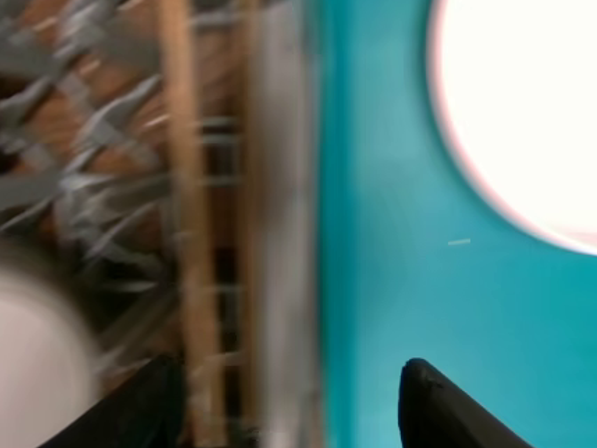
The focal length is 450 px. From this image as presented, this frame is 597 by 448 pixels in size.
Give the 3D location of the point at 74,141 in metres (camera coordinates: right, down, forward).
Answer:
(-0.106, -0.039, 0.212)

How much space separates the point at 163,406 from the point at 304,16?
0.172 metres

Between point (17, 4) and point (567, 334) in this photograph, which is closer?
point (17, 4)

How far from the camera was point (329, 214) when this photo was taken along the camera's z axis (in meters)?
0.218

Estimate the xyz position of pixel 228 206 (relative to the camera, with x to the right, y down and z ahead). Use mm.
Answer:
(-33, -8, 213)

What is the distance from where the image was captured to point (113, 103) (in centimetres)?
20.6

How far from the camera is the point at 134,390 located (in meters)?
0.075

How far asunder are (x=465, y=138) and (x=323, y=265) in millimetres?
87

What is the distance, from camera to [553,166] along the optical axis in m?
0.209

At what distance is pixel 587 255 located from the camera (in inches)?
8.81

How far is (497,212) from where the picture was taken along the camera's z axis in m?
0.221

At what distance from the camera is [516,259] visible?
225 millimetres

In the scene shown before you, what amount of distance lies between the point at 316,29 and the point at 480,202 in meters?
0.113

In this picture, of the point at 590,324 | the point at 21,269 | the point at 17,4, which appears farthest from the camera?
the point at 590,324

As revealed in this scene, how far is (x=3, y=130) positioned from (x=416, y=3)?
0.654ft

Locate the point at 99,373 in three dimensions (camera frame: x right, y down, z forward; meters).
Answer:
(-0.077, 0.058, 0.175)

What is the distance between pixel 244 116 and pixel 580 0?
15.7 cm

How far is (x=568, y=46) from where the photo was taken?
0.200 metres

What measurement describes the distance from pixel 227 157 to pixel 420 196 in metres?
0.095

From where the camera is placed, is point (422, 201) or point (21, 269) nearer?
point (21, 269)

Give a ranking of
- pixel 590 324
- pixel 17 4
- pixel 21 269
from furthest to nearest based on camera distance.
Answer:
pixel 590 324 > pixel 17 4 > pixel 21 269

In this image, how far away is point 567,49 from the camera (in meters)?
0.200
